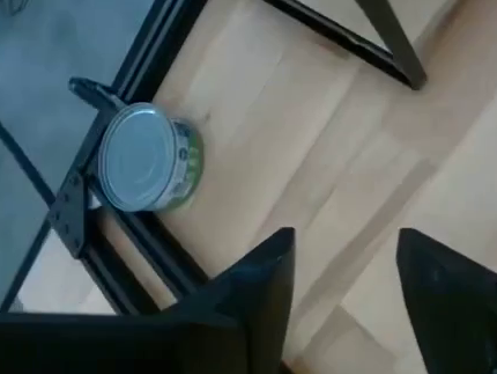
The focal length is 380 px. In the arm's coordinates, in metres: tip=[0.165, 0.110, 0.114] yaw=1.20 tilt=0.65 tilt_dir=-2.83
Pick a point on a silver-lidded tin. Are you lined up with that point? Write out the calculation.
Silver-lidded tin: at (145, 159)
Spot straight below the gripper: (413, 241)
Offset right in the image ≈ -0.185 m
Offset up in the image ≈ 0.060 m
Image right, in the arm's axes = (cos(yaw), sin(yaw)) = (cos(1.20), sin(1.20)) = (0.362, 0.932)
Image up, in the arm's axes = (-sin(yaw), cos(yaw)) = (-0.932, 0.362)
Move = offset right × image right + offset up × image up = -0.185 × (0.362, 0.932) + 0.060 × (-0.932, 0.362) = (-0.123, -0.151) m
New position = tip + move = (0.165, 0.110) + (-0.123, -0.151) = (0.042, -0.041) m
Distance to move = √((-0.123)² + (-0.151)²) = 0.195 m
Lined up (within 0.02 m)? 0.195 ≥ 0.02, so no
